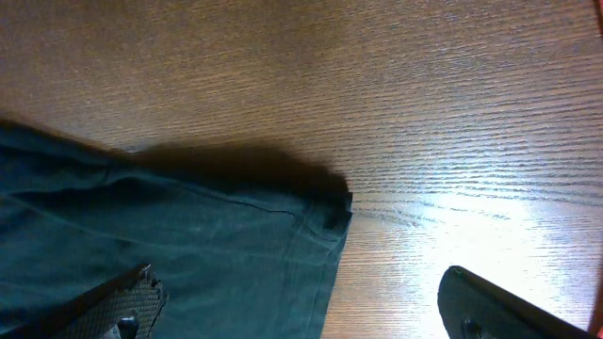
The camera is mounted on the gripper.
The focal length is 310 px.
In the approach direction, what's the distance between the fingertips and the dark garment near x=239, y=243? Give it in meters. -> 0.092
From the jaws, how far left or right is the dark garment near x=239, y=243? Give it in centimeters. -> 4.0 left
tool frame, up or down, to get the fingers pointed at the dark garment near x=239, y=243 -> down
